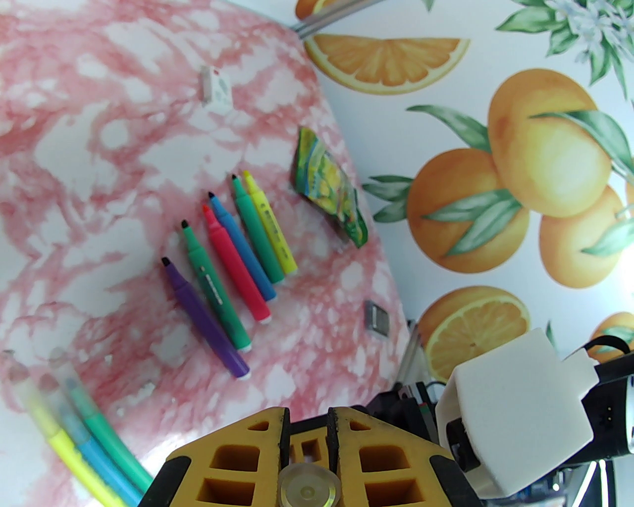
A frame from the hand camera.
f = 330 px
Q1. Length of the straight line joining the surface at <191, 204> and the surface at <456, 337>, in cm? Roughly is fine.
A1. 69 cm

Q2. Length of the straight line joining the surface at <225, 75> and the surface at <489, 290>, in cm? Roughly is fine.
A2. 66 cm

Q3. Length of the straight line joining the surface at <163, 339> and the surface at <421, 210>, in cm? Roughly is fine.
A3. 59 cm

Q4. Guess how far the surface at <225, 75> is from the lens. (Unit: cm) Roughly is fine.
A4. 33 cm

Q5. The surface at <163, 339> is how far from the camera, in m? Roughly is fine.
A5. 0.23 m

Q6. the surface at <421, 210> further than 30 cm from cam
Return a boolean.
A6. true

